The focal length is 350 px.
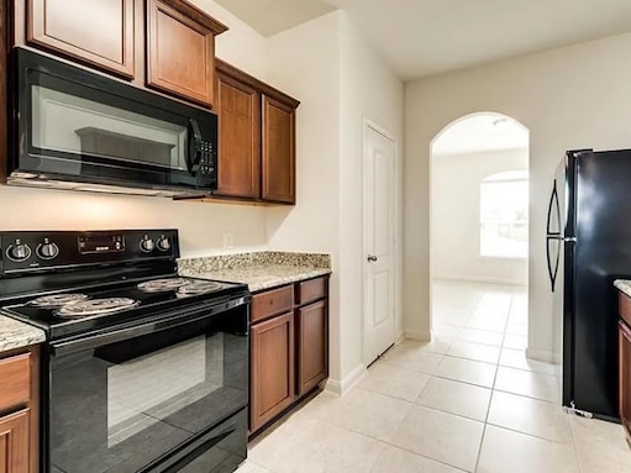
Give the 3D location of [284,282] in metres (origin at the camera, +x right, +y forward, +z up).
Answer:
(-0.18, 2.13, -0.27)

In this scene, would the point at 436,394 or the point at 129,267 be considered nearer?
the point at 129,267

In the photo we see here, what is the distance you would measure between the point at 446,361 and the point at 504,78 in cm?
260

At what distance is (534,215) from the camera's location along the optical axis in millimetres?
2944

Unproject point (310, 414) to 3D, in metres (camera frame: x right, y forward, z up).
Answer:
(-0.03, 2.28, -1.15)

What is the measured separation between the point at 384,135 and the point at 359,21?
0.94m

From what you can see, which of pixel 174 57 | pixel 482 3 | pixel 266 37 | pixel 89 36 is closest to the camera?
pixel 89 36

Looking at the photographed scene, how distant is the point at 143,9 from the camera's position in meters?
1.69

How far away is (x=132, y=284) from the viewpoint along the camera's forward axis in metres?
1.91

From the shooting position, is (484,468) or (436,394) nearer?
(484,468)

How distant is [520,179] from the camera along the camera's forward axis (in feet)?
21.6

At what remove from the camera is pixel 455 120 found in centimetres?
338

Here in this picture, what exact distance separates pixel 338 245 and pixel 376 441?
124 centimetres

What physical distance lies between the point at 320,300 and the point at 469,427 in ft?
3.95

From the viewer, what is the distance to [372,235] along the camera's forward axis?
3010mm

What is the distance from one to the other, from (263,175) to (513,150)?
5928 mm

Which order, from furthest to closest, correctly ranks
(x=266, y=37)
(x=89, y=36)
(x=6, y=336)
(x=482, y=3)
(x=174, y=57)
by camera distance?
(x=266, y=37), (x=482, y=3), (x=174, y=57), (x=89, y=36), (x=6, y=336)

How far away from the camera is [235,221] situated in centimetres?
266

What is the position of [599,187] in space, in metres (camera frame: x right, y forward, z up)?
(1.69, 1.98, 0.29)

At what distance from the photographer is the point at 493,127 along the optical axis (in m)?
5.07

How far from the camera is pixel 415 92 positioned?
361 centimetres

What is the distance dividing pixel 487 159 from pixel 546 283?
15.0 ft
